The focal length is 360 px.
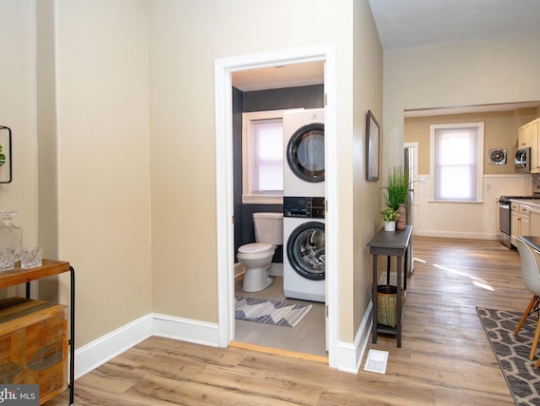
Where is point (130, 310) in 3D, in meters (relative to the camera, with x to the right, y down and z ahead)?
(-1.03, 0.80, 2.67)

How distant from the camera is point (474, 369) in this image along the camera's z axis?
2311mm

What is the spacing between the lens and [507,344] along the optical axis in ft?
8.66

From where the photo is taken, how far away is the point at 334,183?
7.61ft

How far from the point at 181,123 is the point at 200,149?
26cm

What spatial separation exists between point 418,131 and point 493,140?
4.88 feet

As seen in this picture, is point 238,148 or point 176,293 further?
point 238,148

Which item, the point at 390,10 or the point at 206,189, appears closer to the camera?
the point at 206,189

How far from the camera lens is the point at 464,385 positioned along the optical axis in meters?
2.12

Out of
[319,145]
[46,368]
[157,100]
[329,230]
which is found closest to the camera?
[46,368]

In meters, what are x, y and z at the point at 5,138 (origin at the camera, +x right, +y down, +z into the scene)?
(-1.48, -0.36, 2.02)

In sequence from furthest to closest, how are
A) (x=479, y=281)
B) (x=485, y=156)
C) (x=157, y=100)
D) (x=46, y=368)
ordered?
(x=485, y=156) > (x=479, y=281) > (x=157, y=100) > (x=46, y=368)

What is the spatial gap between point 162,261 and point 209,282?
43 cm

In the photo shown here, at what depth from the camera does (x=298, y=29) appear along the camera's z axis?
7.79ft

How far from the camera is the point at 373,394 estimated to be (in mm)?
2041

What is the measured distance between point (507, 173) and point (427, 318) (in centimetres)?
559

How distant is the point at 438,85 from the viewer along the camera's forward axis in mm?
4017

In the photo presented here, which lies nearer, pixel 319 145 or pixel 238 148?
pixel 319 145

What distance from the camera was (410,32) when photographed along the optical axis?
369 cm

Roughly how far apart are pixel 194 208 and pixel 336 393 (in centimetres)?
157

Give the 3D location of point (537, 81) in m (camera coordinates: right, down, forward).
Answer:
(2.81, -1.27, 3.68)

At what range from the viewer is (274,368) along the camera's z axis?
2.35 m

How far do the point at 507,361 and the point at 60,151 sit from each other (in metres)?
3.18
